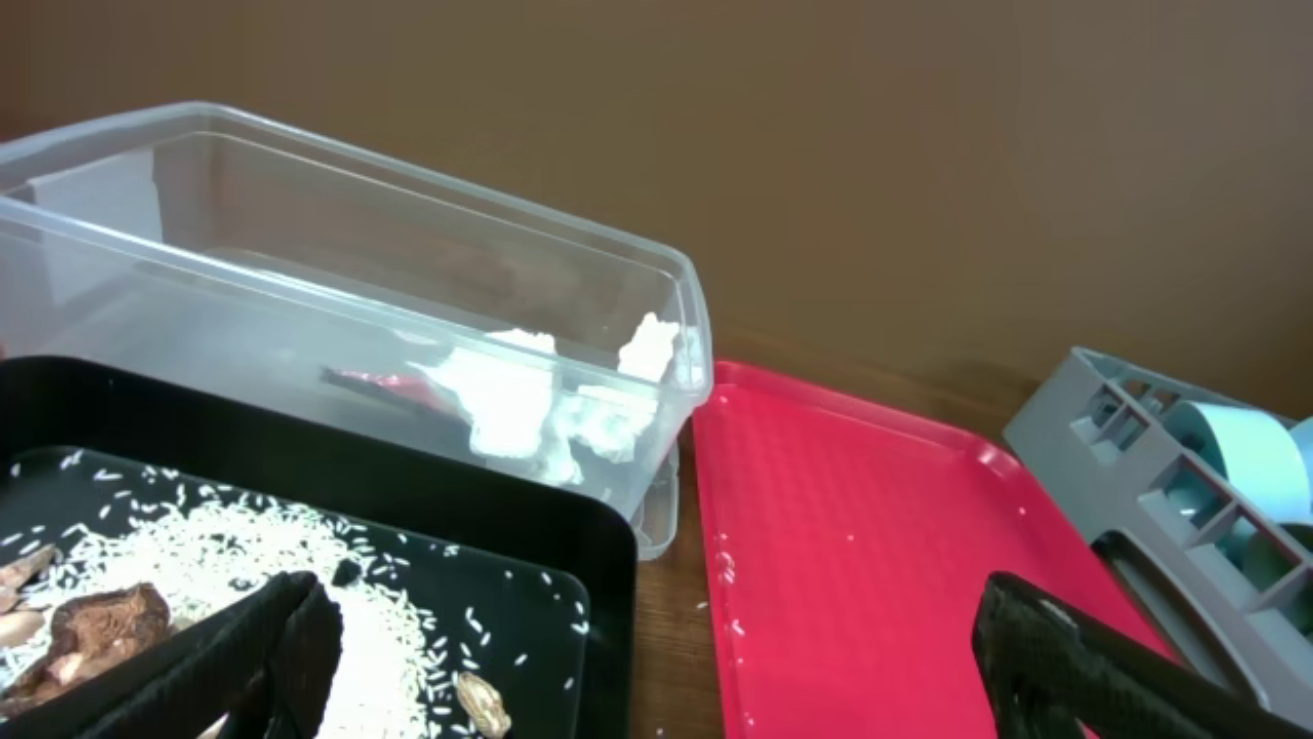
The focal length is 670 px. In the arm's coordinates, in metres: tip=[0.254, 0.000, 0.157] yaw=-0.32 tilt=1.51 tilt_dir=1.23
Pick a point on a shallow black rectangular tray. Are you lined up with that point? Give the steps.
Shallow black rectangular tray: at (74, 403)
Spot straight below the gripper: below the picture
Gap right in the picture ≈ -0.207 m
Gap up in the picture ≈ 0.166 m
Picture right, in the arm's axes = (cos(yaw), sin(yaw)) = (cos(-0.32), sin(-0.32)) = (0.949, -0.315)
Picture up, in the arm's axes = (-sin(yaw), cos(yaw)) = (0.315, 0.949)
Move = gap right × picture right + gap up × picture up = -0.207 × (0.949, -0.315) + 0.166 × (0.315, 0.949) = (-0.144, 0.223) m
Target = tip + move = (0.254, 0.000) + (-0.144, 0.223) = (0.110, 0.223) m
Distance to move = √((-0.144)² + 0.223²) = 0.265 m
Lined up (within 0.02 m)? 0.265 ≥ 0.02, so no
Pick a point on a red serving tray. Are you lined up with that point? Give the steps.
Red serving tray: at (868, 506)
Spot straight below the gripper: below the picture
Gap right in the picture ≈ 0.208 m
Gap up in the picture ≈ 0.279 m
Picture right, in the arm's axes = (cos(yaw), sin(yaw)) = (cos(-0.32), sin(-0.32)) = (0.949, -0.315)
Picture up, in the arm's axes = (-sin(yaw), cos(yaw)) = (0.315, 0.949)
Move = gap right × picture right + gap up × picture up = 0.208 × (0.949, -0.315) + 0.279 × (0.315, 0.949) = (0.285, 0.199) m
Target = tip + move = (0.254, 0.000) + (0.285, 0.199) = (0.539, 0.199) m
Distance to move = √(0.285² + 0.199²) = 0.348 m
Lined up (within 0.02 m)? 0.348 ≥ 0.02, so no
